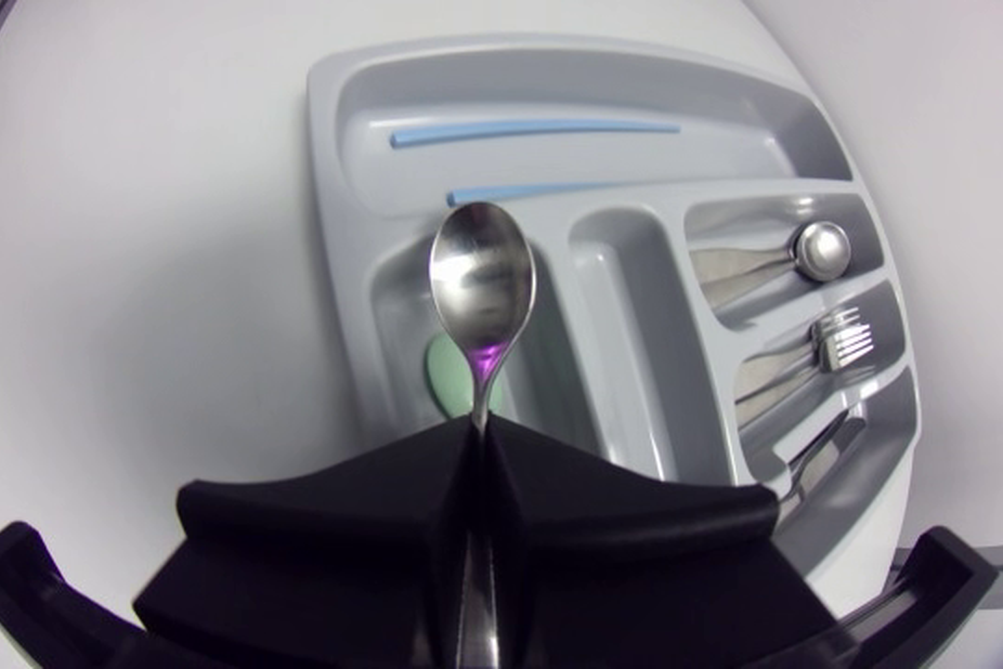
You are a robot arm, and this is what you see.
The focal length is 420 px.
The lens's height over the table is 15 cm.
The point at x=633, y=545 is 12 cm above the table.
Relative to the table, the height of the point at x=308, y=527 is 11 cm.
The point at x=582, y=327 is 4 cm above the table.
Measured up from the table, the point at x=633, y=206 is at 5 cm.
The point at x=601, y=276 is 2 cm above the table.
